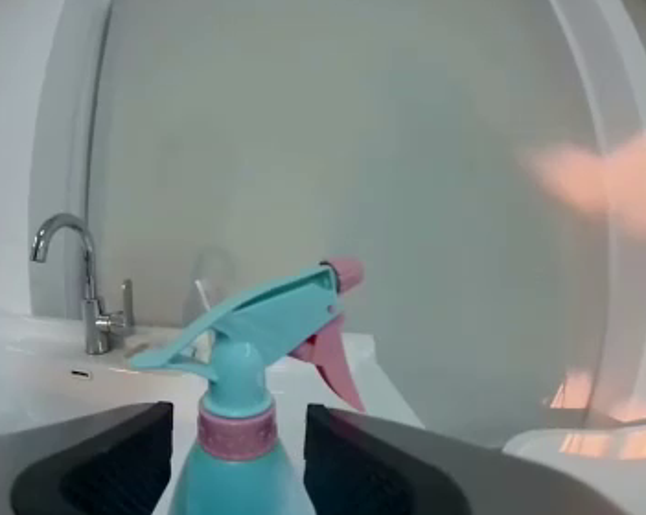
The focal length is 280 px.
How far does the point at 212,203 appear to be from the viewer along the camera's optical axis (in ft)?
2.019

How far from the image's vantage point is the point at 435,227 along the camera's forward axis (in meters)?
0.647

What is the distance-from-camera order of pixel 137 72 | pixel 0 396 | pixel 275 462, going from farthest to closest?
1. pixel 137 72
2. pixel 0 396
3. pixel 275 462

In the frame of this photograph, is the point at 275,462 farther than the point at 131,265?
No

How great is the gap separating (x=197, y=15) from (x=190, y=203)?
57.9 centimetres

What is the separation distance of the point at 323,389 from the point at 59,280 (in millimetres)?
712

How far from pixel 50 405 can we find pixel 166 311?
344 millimetres

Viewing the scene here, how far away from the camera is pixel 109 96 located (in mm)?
593

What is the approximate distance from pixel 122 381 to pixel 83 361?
9.8cm

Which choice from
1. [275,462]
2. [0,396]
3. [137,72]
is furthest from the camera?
[137,72]

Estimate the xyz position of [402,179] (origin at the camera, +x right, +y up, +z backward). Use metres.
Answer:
(0.183, 0.176, -0.642)

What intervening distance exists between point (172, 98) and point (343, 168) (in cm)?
48.2

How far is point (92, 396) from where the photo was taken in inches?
12.97

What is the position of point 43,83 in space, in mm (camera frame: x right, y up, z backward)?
(-677, 481, -419)

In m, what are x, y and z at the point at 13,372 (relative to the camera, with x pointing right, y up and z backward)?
(-0.568, -0.222, -0.291)

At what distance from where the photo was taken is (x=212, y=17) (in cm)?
61.2

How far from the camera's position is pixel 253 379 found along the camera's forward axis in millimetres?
87

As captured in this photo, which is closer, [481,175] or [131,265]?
[131,265]

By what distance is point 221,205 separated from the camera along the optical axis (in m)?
0.617

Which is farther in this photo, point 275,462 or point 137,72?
point 137,72

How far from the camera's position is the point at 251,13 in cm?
62.0

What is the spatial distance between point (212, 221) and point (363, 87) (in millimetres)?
488

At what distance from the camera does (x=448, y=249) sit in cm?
65.0
